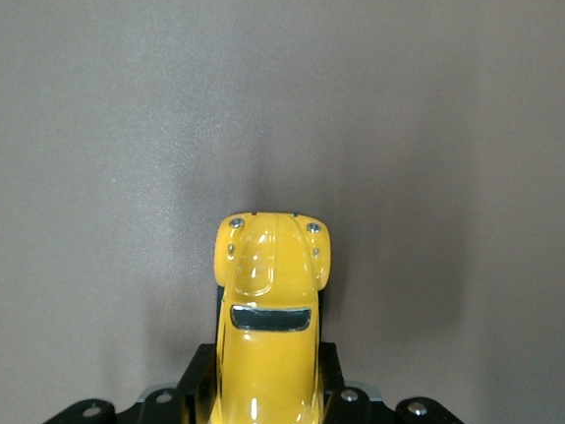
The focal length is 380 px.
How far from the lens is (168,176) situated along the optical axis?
162mm

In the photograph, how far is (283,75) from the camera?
16.3cm

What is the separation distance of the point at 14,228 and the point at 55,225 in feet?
0.05

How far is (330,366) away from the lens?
5.38 inches

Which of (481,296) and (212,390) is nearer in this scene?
(212,390)

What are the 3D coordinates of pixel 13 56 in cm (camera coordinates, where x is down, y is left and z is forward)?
(-6.3, 10.8, 15.6)

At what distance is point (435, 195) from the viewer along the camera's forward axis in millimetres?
169

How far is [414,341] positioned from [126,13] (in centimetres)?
18.9

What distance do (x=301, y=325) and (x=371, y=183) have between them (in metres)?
0.07

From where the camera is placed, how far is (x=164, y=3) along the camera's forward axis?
0.16m

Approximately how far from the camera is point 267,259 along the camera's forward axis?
138 mm

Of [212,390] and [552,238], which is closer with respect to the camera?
[212,390]

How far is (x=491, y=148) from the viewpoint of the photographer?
0.557 ft

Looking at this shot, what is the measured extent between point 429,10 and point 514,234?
0.11 m

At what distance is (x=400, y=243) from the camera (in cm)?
16.9

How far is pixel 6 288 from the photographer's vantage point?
0.16 meters

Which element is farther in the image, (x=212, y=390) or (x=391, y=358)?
(x=391, y=358)

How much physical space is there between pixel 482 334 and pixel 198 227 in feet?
0.46

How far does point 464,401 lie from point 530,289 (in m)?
0.06

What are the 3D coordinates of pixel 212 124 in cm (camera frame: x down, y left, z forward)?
(-3.7, 2.9, 16.2)

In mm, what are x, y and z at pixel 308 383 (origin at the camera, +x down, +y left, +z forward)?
(62, -9, 135)
